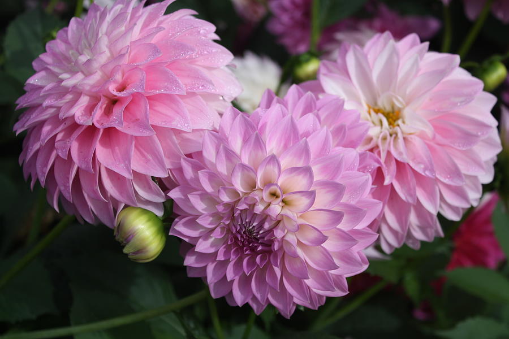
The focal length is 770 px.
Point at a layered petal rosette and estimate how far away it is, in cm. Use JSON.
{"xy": [277, 203], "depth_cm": 40.8}
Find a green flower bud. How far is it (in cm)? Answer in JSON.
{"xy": [139, 234], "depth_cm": 42.1}
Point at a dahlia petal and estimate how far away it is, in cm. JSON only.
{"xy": [361, 74], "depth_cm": 48.3}
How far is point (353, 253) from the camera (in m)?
0.411
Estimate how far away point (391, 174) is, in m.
0.447
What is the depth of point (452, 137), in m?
0.460
